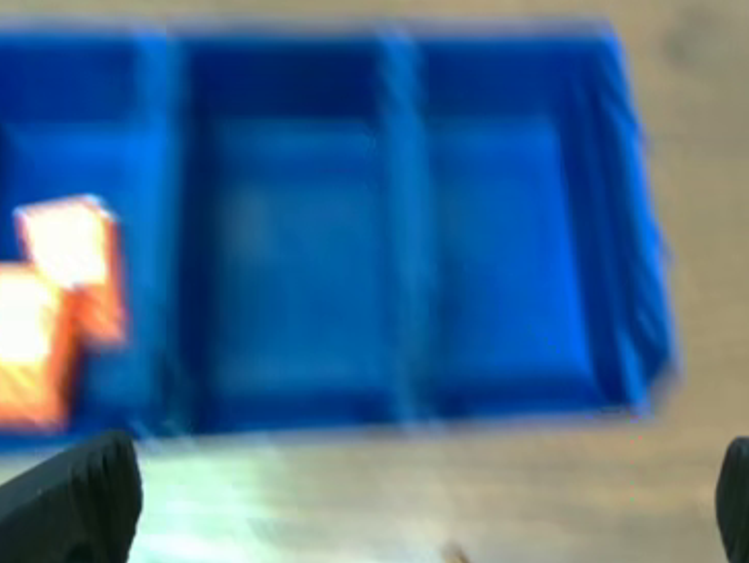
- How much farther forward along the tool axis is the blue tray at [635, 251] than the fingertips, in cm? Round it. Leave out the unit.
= 18
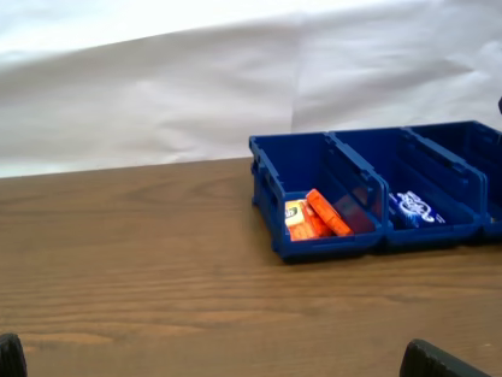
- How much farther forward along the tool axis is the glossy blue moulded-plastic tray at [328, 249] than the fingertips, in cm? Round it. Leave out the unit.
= 26
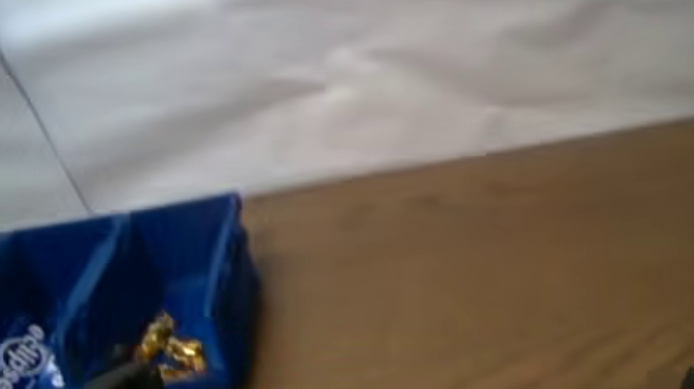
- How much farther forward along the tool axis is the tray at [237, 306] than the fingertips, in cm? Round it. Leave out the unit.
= 25
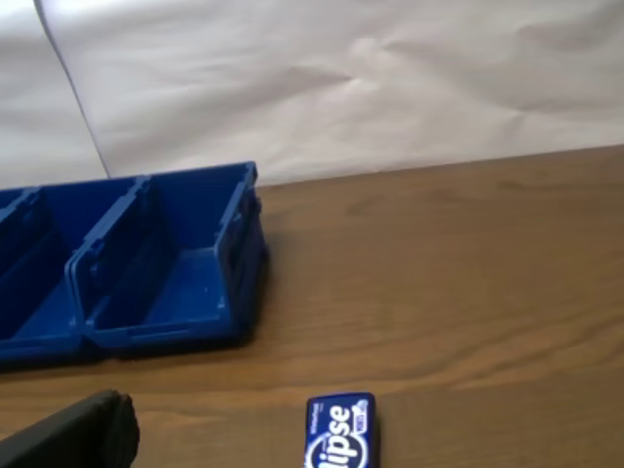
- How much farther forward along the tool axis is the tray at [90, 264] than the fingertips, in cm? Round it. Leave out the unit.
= 22
